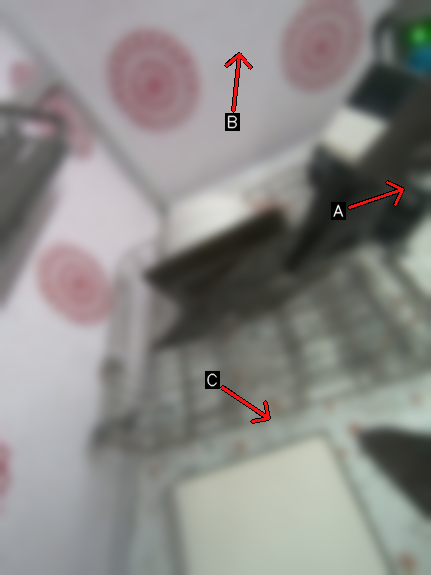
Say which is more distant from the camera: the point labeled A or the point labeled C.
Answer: the point labeled C
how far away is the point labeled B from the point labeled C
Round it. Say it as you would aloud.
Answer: seventy-nine centimetres
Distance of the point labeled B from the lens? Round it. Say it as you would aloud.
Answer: seventy centimetres
